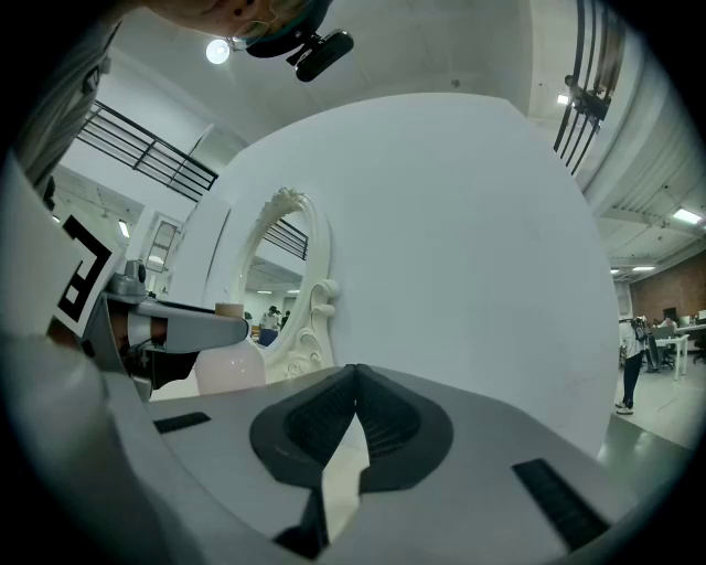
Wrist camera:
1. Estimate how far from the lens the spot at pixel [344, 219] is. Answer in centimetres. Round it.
~51 centimetres
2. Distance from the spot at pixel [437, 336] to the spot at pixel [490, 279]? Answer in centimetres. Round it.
~16 centimetres
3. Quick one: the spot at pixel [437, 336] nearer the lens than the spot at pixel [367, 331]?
yes
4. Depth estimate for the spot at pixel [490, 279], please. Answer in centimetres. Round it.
~29 centimetres
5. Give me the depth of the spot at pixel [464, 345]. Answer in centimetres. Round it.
~29 centimetres
